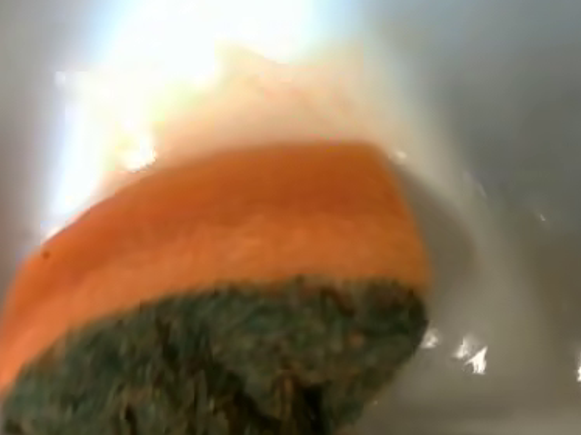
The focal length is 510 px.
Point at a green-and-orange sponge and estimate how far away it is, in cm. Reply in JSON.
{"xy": [213, 322], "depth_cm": 7.0}
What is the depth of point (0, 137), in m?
0.07
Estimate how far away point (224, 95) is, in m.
0.07
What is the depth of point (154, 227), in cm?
7.4
